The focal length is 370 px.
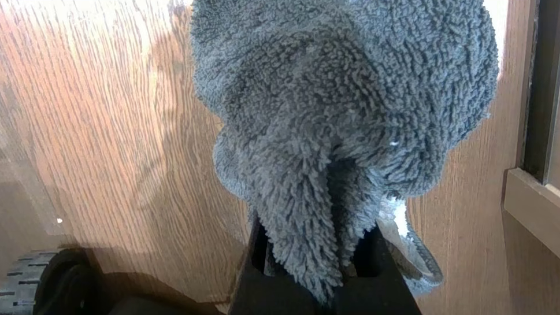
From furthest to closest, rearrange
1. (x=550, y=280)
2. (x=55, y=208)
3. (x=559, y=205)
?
(x=550, y=280) > (x=55, y=208) > (x=559, y=205)

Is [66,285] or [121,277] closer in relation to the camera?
[66,285]

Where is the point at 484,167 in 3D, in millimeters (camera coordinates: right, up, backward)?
(272, -14, -497)

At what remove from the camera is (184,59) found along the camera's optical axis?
1.431 feet

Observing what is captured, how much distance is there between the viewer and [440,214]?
1.702 feet

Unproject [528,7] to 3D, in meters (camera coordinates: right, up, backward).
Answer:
(0.289, 0.175, -0.439)

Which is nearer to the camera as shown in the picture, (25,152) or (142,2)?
(142,2)

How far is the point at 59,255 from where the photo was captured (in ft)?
1.55

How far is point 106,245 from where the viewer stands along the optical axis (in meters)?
0.53

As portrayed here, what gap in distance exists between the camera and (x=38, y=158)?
47.7 cm

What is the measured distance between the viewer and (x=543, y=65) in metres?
0.44

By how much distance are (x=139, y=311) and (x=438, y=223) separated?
1.413 ft

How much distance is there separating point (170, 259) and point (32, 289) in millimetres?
174

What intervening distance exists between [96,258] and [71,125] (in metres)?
0.20

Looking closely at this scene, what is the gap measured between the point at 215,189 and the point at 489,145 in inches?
14.36

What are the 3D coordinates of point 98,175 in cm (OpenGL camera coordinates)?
(-24.3, -2.4, -48.7)

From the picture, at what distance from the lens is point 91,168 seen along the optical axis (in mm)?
483

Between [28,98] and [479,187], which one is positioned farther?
[479,187]

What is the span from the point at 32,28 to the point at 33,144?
5.68 inches

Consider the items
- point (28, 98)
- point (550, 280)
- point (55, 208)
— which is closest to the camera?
point (28, 98)

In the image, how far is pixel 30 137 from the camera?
46.7cm

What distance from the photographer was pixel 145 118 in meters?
0.46

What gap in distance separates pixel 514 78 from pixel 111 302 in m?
0.65
